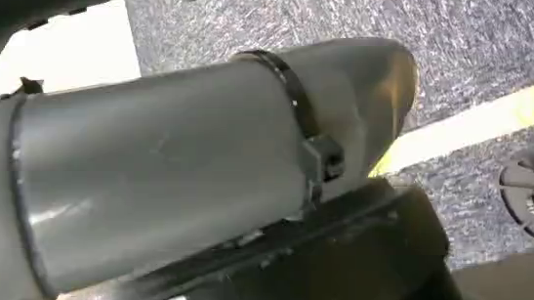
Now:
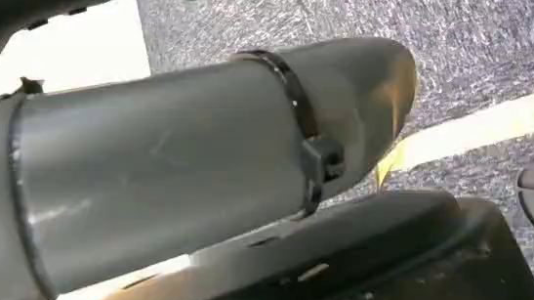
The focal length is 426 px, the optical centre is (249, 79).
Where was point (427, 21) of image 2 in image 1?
[408, 28]
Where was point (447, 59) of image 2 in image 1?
[428, 63]
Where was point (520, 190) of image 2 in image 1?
[502, 187]
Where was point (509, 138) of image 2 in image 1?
[490, 138]
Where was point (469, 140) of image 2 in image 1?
[452, 141]
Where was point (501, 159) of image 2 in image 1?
[483, 159]
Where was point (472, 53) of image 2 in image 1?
[451, 57]
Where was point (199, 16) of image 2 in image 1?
[189, 28]
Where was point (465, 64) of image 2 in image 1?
[445, 68]
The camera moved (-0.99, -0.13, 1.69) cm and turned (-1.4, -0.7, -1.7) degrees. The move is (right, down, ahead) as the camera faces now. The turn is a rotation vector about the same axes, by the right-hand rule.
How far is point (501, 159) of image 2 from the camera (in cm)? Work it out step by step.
Match in image 1: (483, 159)
Lens distortion: small
With the camera's turn undone = (483, 159) rotated by (1.4, 0.7, 1.7) degrees = (486, 156)
Parallax in x = 486 - 501 = -15 px
Pixels from centre = 486 - 249 = 237 px
Depth = (focal length * move right - pixels from centre * move ahead) / parallax = (426 * (-0.99) - 237 * 1.69) / (-15) = (-421.74 - 400.53) / (-15) = -822.27 / (-15) = 54.8 cm
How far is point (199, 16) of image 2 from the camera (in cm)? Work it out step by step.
Match in image 1: (189, 28)
Lens distortion: small
With the camera's turn undone = (189, 28) rotated by (1.4, 0.7, 1.7) degrees = (196, 16)
Parallax in x = 196 - 199 = -3 px, too small to triangulate
Depth by eye ~ 105.2 cm
